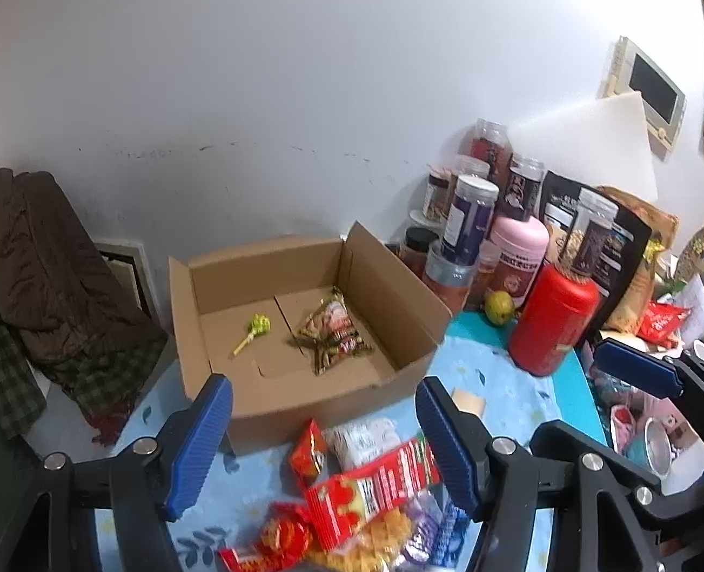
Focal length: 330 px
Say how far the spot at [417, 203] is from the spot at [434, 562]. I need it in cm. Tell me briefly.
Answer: The distance separating the spot at [417, 203] and the spot at [434, 562] is roughly 57.9 cm.
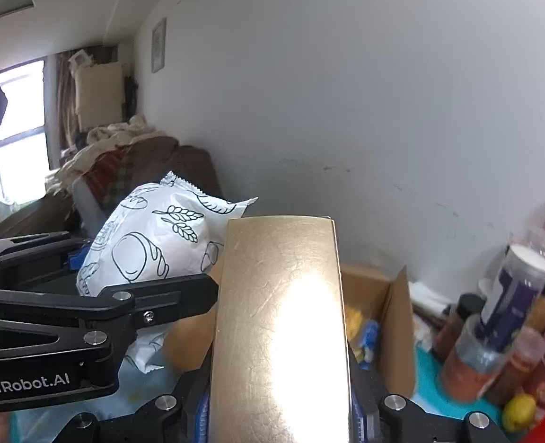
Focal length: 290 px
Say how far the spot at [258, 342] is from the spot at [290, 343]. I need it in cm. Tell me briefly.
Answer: The distance separating the spot at [258, 342] and the spot at [290, 343] is roughly 1.1 cm.
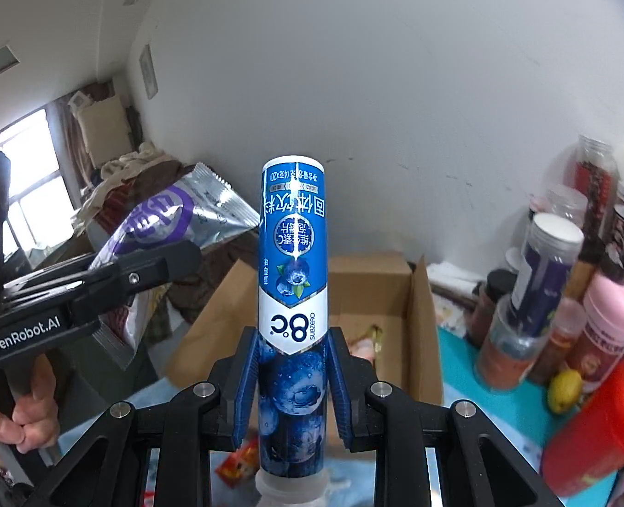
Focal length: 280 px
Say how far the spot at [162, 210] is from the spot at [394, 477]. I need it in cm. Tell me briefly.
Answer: The distance separating the spot at [162, 210] and the spot at [394, 477] is roughly 16.3 cm.
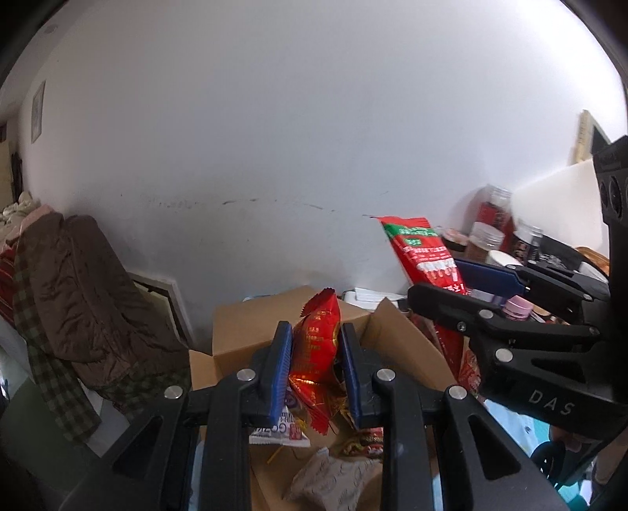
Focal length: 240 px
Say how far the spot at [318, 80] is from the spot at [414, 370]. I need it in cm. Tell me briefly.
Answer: The distance separating the spot at [318, 80] and the spot at [414, 370] is roughly 49.0 cm.
